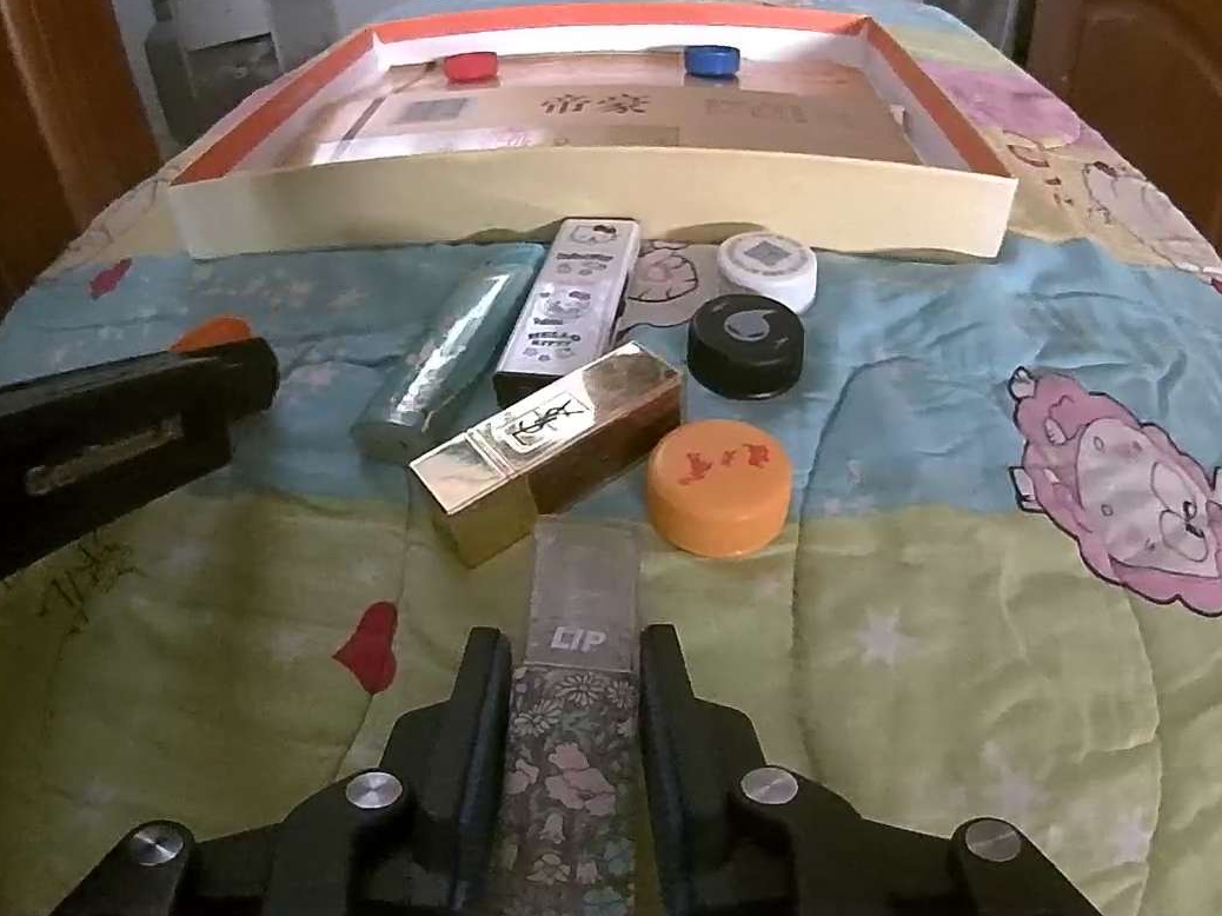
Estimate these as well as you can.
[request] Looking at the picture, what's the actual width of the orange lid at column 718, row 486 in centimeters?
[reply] 2.9
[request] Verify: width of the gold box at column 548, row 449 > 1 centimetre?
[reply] Yes
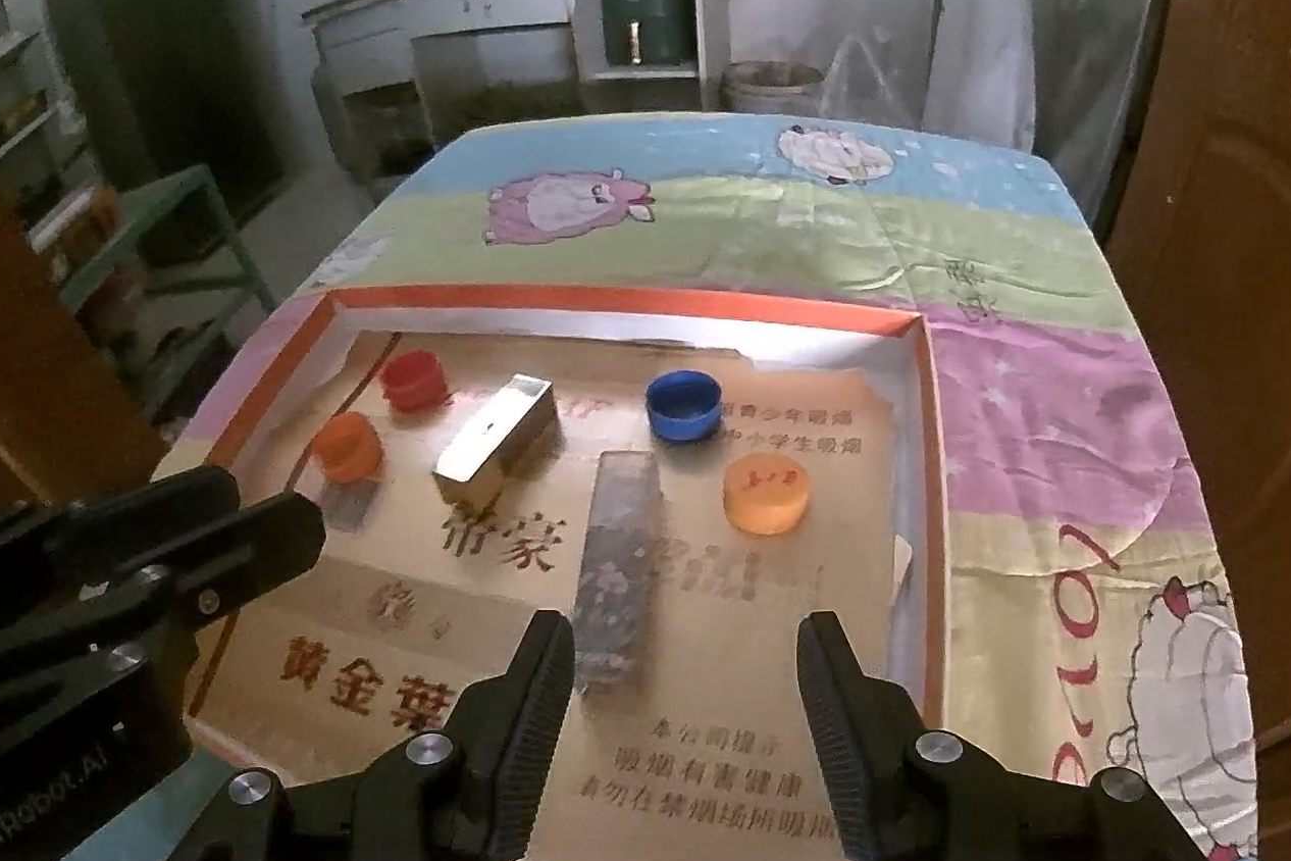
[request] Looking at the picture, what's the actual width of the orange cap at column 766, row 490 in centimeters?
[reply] 2.9
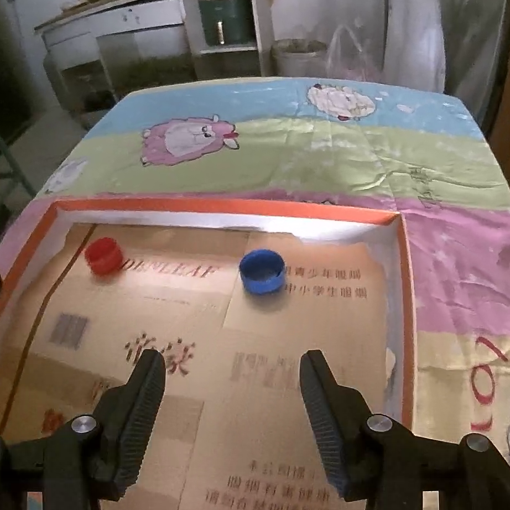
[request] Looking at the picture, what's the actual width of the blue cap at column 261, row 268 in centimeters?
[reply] 3.0
